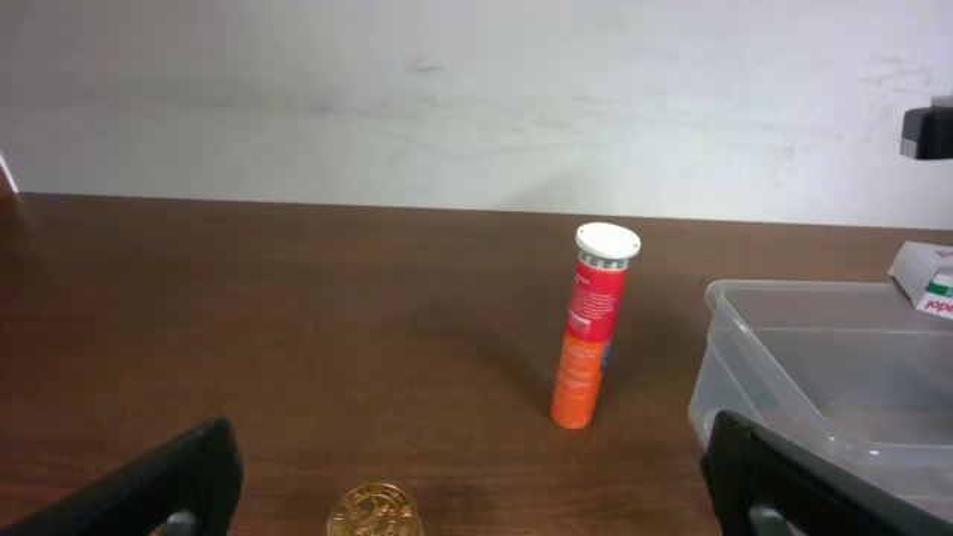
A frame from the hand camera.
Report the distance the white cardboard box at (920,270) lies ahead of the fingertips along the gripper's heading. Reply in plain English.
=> Around 164 millimeters to go.
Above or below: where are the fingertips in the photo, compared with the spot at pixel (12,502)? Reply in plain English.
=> In the photo, the fingertips are above the spot at pixel (12,502).
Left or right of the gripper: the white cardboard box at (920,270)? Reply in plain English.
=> Hmm, right.
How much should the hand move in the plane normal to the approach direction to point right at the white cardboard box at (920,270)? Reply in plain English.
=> It's 242 millimeters to the right and 43 millimeters down in the gripper's frame.
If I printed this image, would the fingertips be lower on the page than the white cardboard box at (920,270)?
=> Yes.
